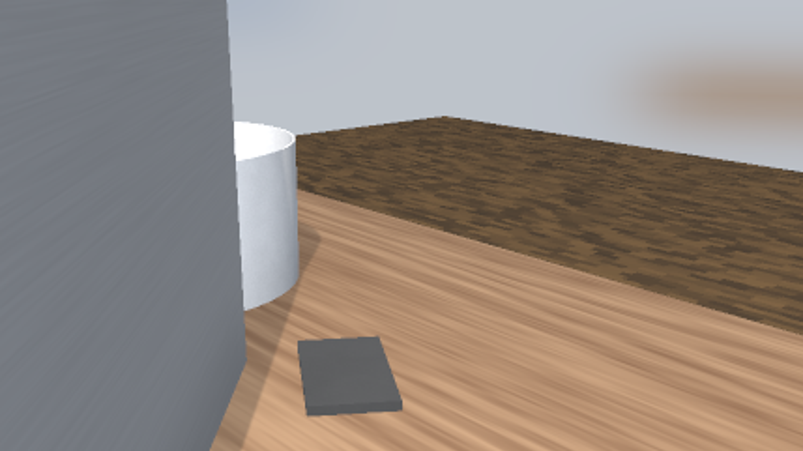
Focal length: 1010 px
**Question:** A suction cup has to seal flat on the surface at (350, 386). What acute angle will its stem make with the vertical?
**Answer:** 0°.

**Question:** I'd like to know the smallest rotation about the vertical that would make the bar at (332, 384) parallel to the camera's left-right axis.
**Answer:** 82°.

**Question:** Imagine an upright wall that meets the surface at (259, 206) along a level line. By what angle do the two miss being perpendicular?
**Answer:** 90°.

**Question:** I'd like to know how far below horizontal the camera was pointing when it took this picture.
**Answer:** 14°.

